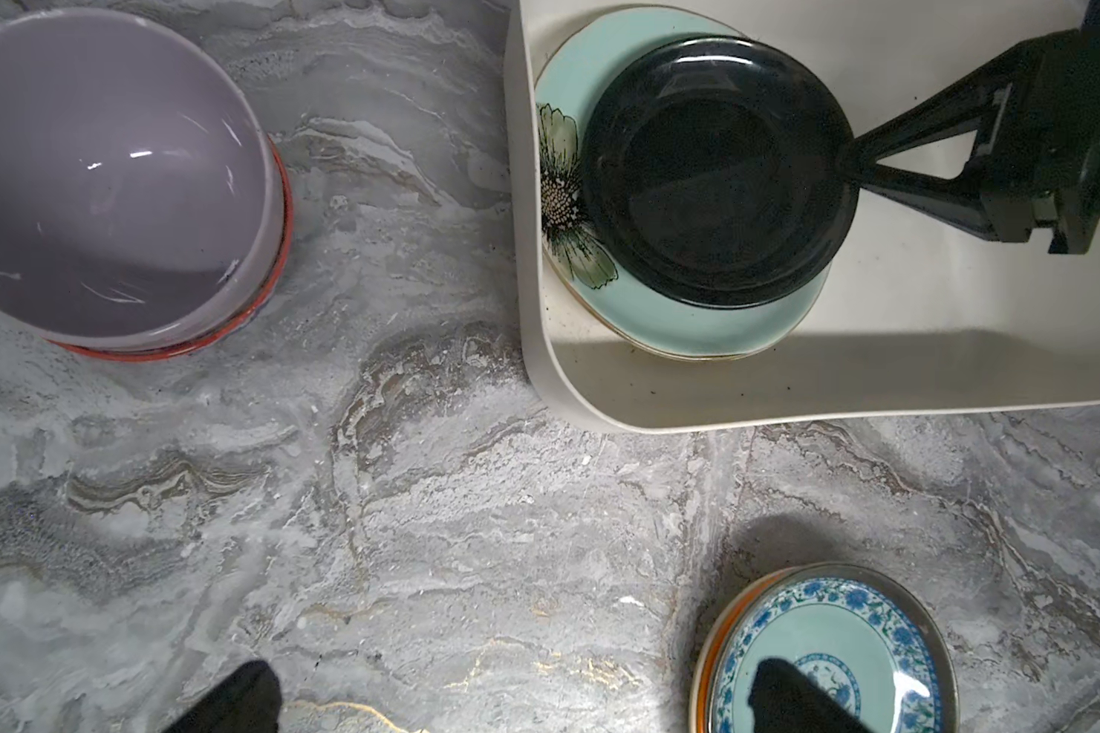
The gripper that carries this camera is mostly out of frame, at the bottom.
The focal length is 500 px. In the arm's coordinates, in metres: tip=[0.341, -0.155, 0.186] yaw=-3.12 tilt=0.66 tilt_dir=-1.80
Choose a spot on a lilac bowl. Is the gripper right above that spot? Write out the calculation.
Lilac bowl: pixel (86, 184)
Spot straight below the gripper: (450, 571)
Gap right in the picture ~ -0.163 m
Gap up in the picture ~ 0.160 m
Picture right, in the arm's axes = (cos(yaw), sin(yaw)) = (cos(-3.12), sin(-3.12)) = (-1.000, -0.022)
Picture up, in the arm's axes = (-sin(yaw), cos(yaw)) = (0.022, -1.000)
Move = gap right * picture right + gap up * picture up = -0.163 * (-1.000, -0.022) + 0.160 * (0.022, -1.000) = (0.167, -0.156) m
Goal = tip + move = (0.341, -0.155) + (0.167, -0.156) = (0.508, -0.311) m
Length of the move = sqrt(0.167**2 + (-0.156)**2) = 0.229 m
Lined up (within 0.02 m)? 0.229 >= 0.02, so no
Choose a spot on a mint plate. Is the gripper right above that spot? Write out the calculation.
Mint plate: pixel (688, 329)
Spot straight below the gripper: (450, 571)
Gap right in the picture ~ 0.129 m
Gap up in the picture ~ 0.124 m
Picture right, in the arm's axes = (cos(yaw), sin(yaw)) = (cos(-3.12), sin(-3.12)) = (-1.000, -0.022)
Picture up, in the arm's axes = (-sin(yaw), cos(yaw)) = (0.022, -1.000)
Move = gap right * picture right + gap up * picture up = 0.129 * (-1.000, -0.022) + 0.124 * (0.022, -1.000) = (-0.126, -0.127) m
Goal = tip + move = (0.341, -0.155) + (-0.126, -0.127) = (0.215, -0.282) m
Length of the move = sqrt((-0.126)**2 + (-0.127)**2) = 0.179 m
Lined up (within 0.02 m)? 0.179 >= 0.02, so no
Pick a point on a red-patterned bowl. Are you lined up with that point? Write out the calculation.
Red-patterned bowl: pixel (279, 221)
Spot straight below the gripper: (450, 571)
Gap right in the picture ~ -0.078 m
Gap up in the picture ~ 0.140 m
Picture right, in the arm's axes = (cos(yaw), sin(yaw)) = (cos(-3.12), sin(-3.12)) = (-1.000, -0.022)
Picture up, in the arm's axes = (-sin(yaw), cos(yaw)) = (0.022, -1.000)
Move = gap right * picture right + gap up * picture up = -0.078 * (-1.000, -0.022) + 0.140 * (0.022, -1.000) = (0.081, -0.138) m
Goal = tip + move = (0.341, -0.155) + (0.081, -0.138) = (0.422, -0.293) m
Length of the move = sqrt(0.081**2 + (-0.138)**2) = 0.160 m
Lined up (within 0.02 m)? 0.160 >= 0.02, so no
